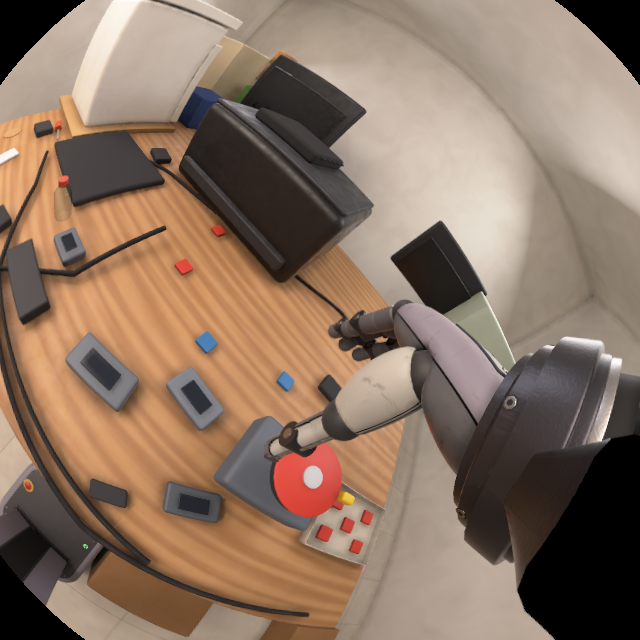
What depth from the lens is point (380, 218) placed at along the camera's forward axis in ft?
7.123

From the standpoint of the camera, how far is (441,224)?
1293 mm

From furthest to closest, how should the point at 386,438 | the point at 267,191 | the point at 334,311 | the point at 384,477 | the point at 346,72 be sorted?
the point at 346,72 > the point at 334,311 > the point at 386,438 > the point at 384,477 > the point at 267,191

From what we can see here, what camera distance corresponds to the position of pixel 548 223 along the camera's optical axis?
1.431m

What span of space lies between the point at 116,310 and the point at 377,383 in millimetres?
611

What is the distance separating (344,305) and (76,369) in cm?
102.3

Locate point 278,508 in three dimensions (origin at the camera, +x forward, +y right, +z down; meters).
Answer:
(0.359, -0.081, 0.366)

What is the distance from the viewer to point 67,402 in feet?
0.856

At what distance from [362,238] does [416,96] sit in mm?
1614

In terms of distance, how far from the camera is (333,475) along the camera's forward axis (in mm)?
395

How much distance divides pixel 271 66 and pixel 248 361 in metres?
1.947

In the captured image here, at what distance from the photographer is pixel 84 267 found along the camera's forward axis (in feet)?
1.198

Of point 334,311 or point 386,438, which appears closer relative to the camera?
point 386,438

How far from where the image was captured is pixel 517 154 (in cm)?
127.2

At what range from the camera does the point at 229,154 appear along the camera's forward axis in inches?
25.24

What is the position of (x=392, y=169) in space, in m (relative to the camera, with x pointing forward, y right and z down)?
(1.874, 0.683, -1.417)

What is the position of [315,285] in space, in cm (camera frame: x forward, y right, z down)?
(102.4, -1.9, -14.9)

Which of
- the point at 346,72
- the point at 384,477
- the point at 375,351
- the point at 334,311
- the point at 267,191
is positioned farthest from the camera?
the point at 346,72

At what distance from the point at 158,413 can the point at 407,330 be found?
527 mm

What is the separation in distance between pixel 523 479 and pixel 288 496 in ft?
1.338

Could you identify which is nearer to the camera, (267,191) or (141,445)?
(141,445)

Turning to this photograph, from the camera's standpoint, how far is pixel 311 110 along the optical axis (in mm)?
1112

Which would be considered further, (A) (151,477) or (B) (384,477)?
(B) (384,477)
